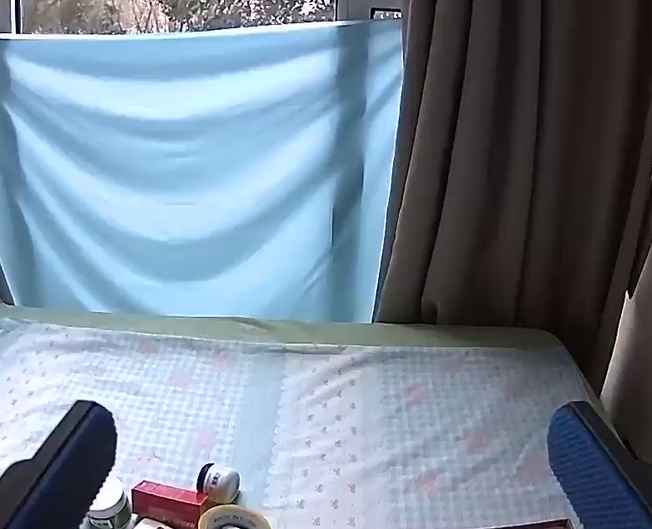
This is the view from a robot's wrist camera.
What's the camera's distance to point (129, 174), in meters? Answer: 1.177 meters.
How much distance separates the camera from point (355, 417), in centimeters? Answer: 83.6 centimeters.
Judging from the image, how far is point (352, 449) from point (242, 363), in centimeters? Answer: 28.9 centimeters.
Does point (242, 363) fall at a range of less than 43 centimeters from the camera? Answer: No.
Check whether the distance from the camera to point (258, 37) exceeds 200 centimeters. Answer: No.
